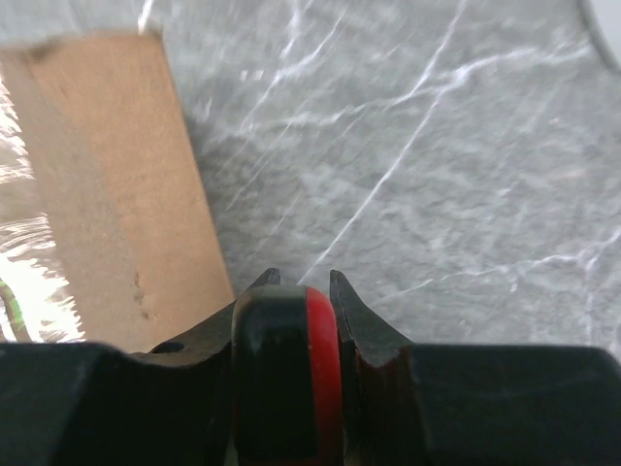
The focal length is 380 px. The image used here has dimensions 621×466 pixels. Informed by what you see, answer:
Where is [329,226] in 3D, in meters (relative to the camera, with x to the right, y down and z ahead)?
(0.009, -0.003, 0.282)

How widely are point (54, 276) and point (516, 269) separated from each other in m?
0.333

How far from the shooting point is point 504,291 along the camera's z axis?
32.9 centimetres

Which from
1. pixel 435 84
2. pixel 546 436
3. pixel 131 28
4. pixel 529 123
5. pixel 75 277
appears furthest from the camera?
pixel 529 123

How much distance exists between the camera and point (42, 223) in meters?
0.140

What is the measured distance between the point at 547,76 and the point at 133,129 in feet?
1.137

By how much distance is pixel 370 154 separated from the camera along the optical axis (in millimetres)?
289

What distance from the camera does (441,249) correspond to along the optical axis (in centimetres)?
30.9

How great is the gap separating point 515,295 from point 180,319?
0.290 m

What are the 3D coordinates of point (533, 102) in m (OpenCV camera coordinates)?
(0.189, -0.112, 0.331)

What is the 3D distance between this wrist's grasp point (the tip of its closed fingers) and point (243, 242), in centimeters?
12.5

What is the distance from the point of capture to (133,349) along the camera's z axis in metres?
0.151

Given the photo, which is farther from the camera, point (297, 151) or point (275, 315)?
point (297, 151)

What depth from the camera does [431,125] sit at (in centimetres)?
30.3

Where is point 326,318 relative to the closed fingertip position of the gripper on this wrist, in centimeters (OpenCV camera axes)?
(0.7, 0.0, -7.0)

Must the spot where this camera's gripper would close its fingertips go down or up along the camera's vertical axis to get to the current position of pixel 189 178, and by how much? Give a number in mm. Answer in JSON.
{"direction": "up", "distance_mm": 40}

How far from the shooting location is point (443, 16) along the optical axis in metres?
0.303

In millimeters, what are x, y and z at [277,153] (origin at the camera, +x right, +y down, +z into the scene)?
(-28, -54, 269)

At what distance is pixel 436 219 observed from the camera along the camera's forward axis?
307mm

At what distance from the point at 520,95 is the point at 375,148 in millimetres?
146

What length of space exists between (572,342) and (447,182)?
20.1cm

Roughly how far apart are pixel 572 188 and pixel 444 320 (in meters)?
0.175

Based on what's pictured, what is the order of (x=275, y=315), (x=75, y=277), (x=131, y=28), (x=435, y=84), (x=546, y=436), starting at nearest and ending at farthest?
(x=546, y=436) → (x=275, y=315) → (x=75, y=277) → (x=131, y=28) → (x=435, y=84)

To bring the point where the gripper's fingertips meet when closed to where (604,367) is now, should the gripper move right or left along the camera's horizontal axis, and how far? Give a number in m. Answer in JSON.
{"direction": "right", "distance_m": 0.030}

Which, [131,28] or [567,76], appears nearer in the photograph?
[131,28]

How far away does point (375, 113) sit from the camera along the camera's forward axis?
0.948 feet

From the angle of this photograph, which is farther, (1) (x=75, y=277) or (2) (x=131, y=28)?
(2) (x=131, y=28)
